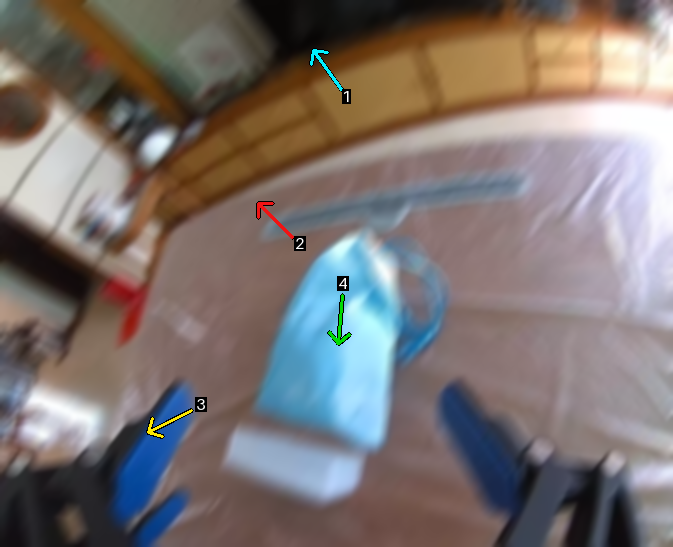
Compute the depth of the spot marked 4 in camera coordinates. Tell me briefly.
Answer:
I'd estimate 0.187 meters.
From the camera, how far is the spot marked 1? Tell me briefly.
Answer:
Approximately 1.294 meters.
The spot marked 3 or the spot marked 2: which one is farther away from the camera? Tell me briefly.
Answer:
The spot marked 2 is the farther one.
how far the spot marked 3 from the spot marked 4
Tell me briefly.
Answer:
I get 0.130 meters.
